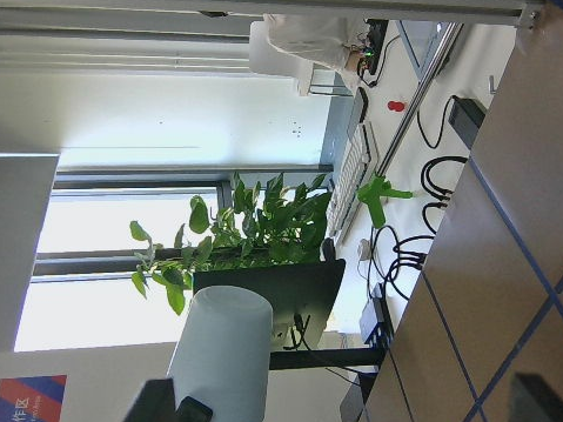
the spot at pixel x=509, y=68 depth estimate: 64.5 cm.
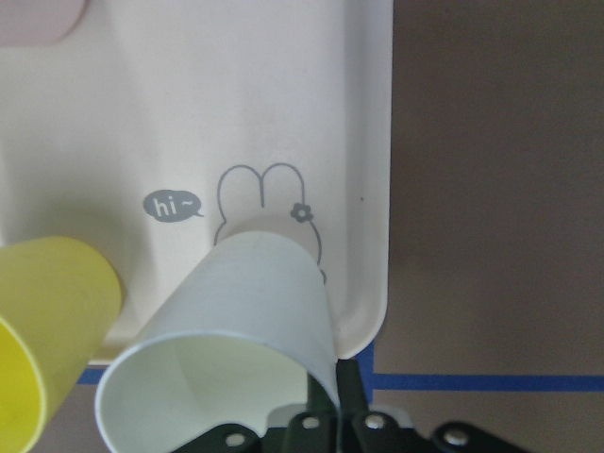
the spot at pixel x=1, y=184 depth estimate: 21.4 cm.
